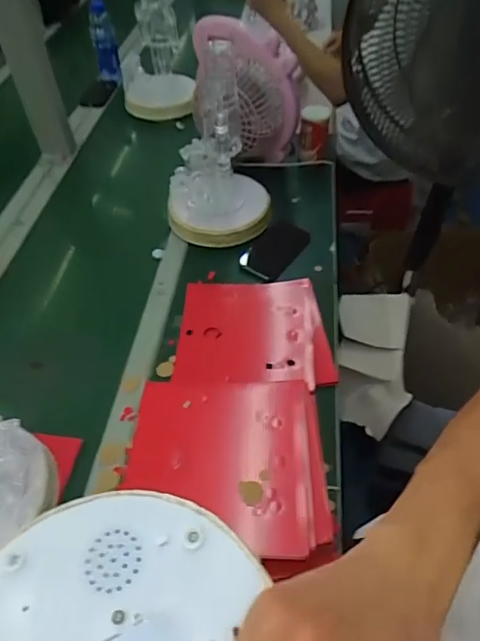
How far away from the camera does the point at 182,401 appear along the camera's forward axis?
66.9 cm

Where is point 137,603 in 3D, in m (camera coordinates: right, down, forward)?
(-0.056, 0.156, 0.263)

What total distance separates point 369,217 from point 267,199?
36.51 inches

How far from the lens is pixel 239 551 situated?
0.268 metres

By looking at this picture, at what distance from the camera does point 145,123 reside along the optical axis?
1.460 meters

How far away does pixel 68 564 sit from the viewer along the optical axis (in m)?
0.283

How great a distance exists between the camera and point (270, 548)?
21.01 inches

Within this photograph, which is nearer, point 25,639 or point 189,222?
point 25,639

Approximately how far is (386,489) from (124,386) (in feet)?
2.780

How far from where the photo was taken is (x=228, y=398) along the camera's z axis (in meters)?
0.693

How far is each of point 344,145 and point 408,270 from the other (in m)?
0.596

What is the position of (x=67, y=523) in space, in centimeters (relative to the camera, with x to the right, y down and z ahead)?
(-10.7, 12.6, 29.8)

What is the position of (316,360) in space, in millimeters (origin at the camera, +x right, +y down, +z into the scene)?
(118, 61, 734)

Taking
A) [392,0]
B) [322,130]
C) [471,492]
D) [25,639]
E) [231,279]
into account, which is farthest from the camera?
[322,130]

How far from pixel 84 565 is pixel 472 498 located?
233 mm

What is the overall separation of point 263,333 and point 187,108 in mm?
826

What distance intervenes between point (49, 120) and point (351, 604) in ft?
4.141

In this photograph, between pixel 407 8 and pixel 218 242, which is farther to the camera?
pixel 218 242

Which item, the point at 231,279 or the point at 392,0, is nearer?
the point at 392,0

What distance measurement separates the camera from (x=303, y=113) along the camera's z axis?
3.410 ft

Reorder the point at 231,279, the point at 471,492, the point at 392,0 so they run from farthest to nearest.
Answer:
the point at 231,279, the point at 392,0, the point at 471,492

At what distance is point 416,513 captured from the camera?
0.275m

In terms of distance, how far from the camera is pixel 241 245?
0.969 m
